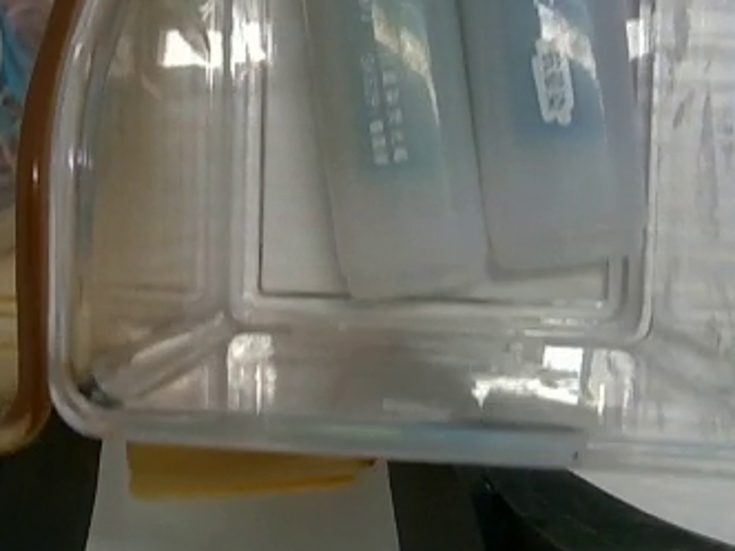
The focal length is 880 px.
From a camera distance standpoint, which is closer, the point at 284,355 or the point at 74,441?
the point at 74,441

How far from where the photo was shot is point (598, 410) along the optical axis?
0.15 meters

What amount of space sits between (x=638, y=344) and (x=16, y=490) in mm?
101

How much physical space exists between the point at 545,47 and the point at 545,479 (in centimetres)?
6.6

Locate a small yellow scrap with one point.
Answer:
(235,468)

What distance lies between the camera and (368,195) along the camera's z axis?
141mm

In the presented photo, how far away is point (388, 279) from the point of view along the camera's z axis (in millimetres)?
147

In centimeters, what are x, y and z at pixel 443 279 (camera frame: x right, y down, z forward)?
(1.2, 0.1, 14.7)

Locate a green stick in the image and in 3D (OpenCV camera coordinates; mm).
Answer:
(368,1), at (0, -41, 130)

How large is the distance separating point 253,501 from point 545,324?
6.0 cm

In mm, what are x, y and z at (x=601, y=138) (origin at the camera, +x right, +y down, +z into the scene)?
(34, -20, 134)

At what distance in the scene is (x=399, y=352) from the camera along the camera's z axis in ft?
0.49

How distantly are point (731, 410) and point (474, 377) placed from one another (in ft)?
0.14

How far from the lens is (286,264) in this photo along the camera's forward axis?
150mm

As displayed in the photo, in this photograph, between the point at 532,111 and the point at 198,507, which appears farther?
the point at 198,507

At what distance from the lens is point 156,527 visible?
6.19 inches

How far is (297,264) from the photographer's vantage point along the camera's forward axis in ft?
0.49

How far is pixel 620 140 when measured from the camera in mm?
135
